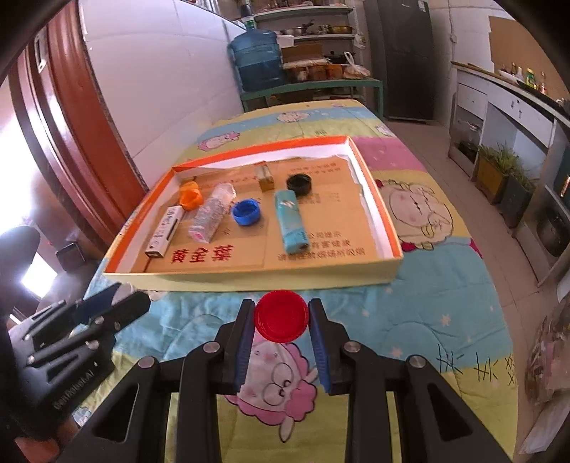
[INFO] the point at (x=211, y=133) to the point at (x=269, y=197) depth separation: 29cm
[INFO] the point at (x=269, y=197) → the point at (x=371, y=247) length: 13cm
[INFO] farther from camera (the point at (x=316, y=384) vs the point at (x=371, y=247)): the point at (x=371, y=247)
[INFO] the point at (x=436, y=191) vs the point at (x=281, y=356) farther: the point at (x=436, y=191)
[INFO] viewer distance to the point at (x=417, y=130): 156cm
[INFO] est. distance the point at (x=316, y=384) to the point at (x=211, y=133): 65cm
